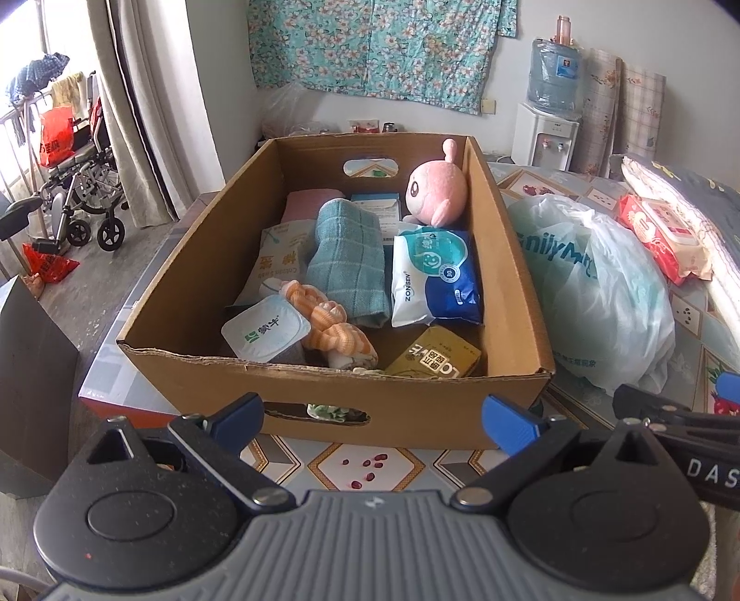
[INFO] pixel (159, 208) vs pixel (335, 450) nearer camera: Pixel (335, 450)
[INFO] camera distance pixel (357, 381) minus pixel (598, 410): -9 cm
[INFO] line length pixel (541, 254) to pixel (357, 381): 24 cm
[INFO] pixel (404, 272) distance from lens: 36 cm
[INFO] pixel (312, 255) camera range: 40 cm
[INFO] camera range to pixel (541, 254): 32 cm
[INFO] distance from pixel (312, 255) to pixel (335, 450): 23 cm
